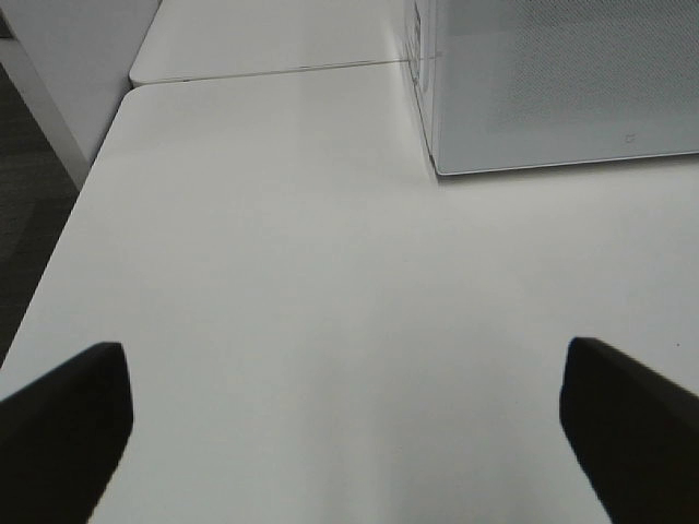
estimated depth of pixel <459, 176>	53.2 cm.
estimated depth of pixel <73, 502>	9.8 cm.
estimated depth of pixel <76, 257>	50.3 cm.
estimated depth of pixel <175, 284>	47.0 cm.
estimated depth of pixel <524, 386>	37.8 cm.
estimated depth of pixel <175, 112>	65.5 cm.
